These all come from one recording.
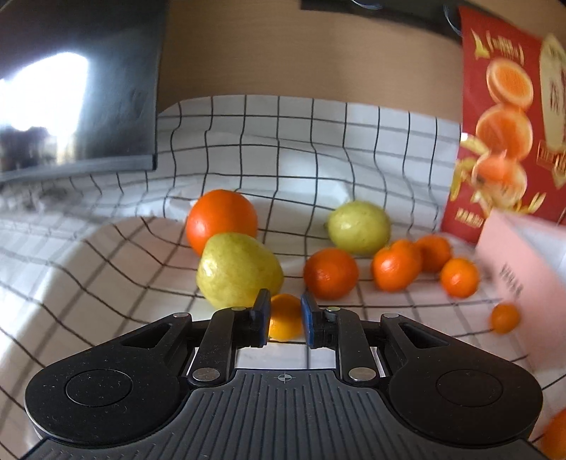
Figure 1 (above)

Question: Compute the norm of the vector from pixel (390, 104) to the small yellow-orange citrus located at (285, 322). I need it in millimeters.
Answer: 327

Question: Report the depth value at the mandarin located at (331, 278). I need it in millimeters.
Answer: 204

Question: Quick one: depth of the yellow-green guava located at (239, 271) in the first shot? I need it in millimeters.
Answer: 175

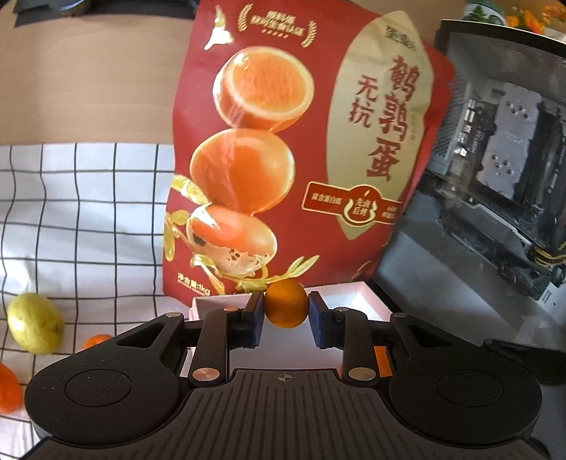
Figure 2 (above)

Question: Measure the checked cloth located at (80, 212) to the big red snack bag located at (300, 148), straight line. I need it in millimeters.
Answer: 253

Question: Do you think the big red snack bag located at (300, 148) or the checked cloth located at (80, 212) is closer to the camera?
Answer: big red snack bag

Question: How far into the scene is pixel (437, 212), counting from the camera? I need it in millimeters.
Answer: 337

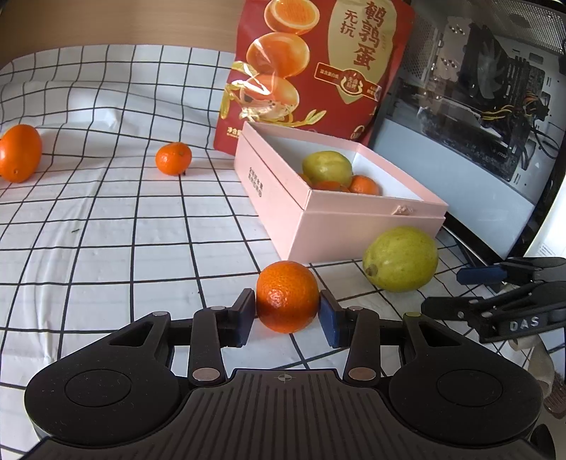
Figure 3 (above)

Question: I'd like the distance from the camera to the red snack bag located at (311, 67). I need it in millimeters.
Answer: 323

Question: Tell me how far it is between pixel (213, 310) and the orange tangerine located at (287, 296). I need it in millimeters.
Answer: 42

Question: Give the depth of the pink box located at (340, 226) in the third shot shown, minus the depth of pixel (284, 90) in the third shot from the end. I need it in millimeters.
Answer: -119

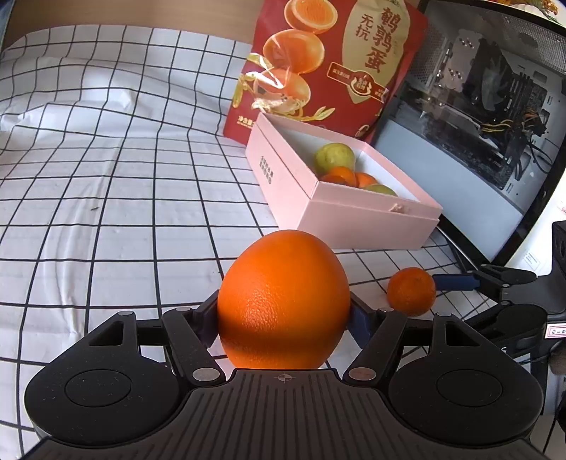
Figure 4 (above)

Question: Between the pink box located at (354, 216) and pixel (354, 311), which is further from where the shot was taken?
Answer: pink box located at (354, 216)

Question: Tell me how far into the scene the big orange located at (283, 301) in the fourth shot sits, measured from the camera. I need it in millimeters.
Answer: 104

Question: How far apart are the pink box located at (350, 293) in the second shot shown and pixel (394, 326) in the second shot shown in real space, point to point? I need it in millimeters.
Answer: 224

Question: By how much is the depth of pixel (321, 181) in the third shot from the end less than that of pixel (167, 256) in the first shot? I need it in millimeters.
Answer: 40

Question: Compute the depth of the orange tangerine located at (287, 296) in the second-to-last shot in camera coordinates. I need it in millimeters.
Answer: 131

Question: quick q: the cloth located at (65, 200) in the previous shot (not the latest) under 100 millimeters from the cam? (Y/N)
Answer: N

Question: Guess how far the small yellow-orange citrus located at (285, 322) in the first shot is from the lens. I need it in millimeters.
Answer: 169

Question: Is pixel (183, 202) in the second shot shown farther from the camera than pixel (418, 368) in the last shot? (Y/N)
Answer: Y

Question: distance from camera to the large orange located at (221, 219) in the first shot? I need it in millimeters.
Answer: 231

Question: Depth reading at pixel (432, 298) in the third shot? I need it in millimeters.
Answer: 189

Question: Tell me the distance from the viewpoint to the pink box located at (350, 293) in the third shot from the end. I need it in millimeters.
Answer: 304

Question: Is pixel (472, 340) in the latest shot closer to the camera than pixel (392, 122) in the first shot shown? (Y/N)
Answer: Y

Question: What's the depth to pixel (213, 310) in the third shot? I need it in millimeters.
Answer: 101

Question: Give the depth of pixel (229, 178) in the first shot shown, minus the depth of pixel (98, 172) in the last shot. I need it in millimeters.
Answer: 104

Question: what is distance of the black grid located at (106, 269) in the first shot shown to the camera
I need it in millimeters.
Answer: 200

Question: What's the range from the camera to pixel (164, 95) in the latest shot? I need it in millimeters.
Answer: 325

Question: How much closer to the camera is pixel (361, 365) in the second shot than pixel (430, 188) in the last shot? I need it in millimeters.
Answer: 315

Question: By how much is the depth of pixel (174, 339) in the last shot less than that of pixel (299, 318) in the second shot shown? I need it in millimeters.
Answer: 63

